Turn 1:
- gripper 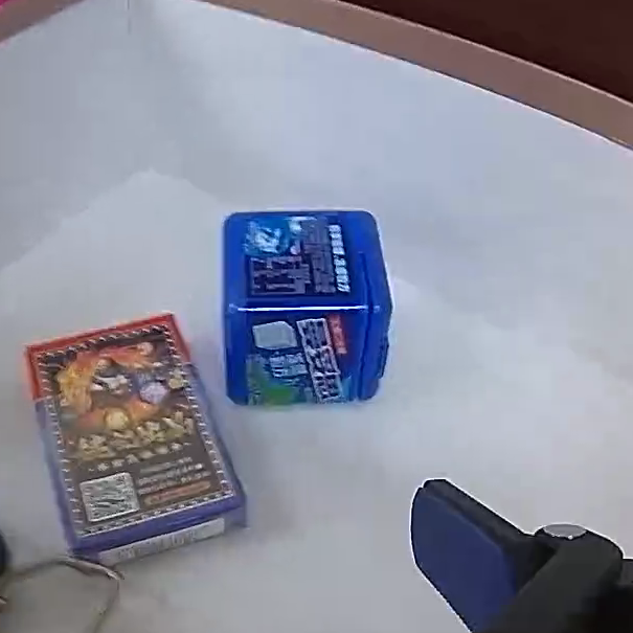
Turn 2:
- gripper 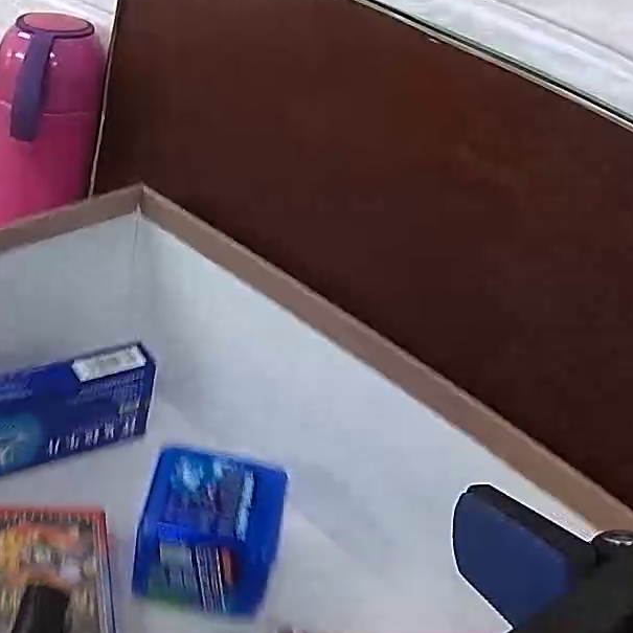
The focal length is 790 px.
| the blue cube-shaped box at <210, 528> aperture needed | 56 mm |
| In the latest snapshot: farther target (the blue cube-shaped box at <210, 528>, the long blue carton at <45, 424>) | The long blue carton |
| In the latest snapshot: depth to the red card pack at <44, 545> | 327 mm |
